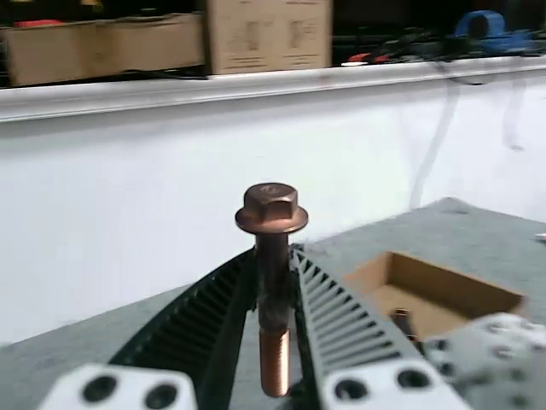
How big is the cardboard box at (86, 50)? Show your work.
Actual size: about 20.2 cm
Opposite edges: (8, 57), (200, 41)
Size in the image = sqrt((200 - 8)^2 + (57 - 41)^2) = 193 px
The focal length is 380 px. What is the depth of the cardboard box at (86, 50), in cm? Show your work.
Depth = focal length * actual size / size in the image = 380 * 20.2 / 193 = 39.8 cm
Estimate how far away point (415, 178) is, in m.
0.747
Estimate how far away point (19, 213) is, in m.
0.409
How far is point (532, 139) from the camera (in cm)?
94.5
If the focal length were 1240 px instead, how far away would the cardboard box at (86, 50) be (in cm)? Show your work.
Depth = focal length * actual size / size in the image = 1240 * 20.2 / 193 = 129.8 cm
